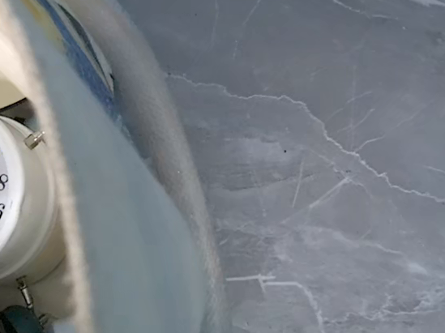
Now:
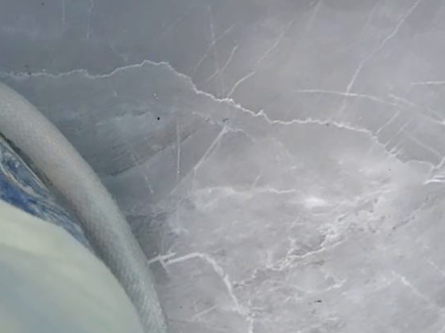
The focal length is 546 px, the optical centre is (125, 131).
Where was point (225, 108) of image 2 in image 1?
[351, 160]
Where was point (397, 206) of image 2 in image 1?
out of view
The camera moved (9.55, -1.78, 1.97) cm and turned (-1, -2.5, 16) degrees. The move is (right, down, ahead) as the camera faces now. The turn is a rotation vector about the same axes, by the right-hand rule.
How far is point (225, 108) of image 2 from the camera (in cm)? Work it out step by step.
Same point in image 1: (351, 160)
Lens distortion: small
With the camera's turn undone = (351, 160) rotated by (1, 2.5, -16) degrees = (377, 83)
Disparity in x = 377 − 225 = 152 px
Pixels from centre = 377 − 125 = 252 px
Depth = (focal length × move right − pixels from centre × move ahead) / disparity = (546 × 9.55 − 252 × 1.97) / 152 = (5214.3 − 496.44) / 152 = 4717.86 / 152 = 31.0 cm
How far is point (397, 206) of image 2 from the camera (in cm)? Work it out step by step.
Same point in image 1: out of view, so can't triangulate
Depth by eye ≈ 27.9 cm
